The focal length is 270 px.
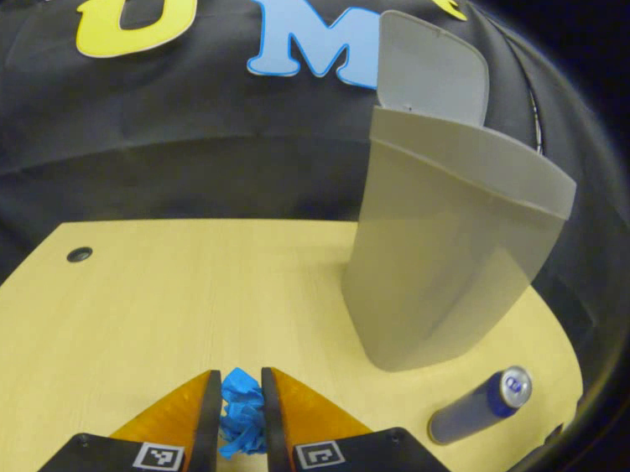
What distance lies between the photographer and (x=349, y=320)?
39.6 cm

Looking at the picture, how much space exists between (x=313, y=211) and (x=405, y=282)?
475 mm

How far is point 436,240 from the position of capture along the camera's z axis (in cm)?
24.1

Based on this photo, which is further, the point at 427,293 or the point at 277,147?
the point at 277,147

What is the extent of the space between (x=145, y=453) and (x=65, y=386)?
0.309m

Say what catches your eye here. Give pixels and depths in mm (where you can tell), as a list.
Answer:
- grey bin (440, 245): 237 mm
- blue crumpled paper (242, 412)
- wooden desktop (164, 303): 344 mm

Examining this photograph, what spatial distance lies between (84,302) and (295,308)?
0.351m

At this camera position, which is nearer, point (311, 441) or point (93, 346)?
point (311, 441)

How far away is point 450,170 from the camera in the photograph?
0.675 ft

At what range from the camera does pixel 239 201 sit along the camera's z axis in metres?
0.645

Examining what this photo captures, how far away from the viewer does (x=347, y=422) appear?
8.5 cm

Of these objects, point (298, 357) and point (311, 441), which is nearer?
point (311, 441)

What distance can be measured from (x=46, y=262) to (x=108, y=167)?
0.298 meters

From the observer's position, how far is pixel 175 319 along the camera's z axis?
0.323 m

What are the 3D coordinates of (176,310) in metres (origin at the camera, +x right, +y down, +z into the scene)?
(-0.198, 0.124, 0.338)

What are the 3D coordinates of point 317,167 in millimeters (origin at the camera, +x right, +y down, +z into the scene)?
(14, -198, 671)

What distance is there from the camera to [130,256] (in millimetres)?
420

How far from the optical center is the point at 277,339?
0.335 meters
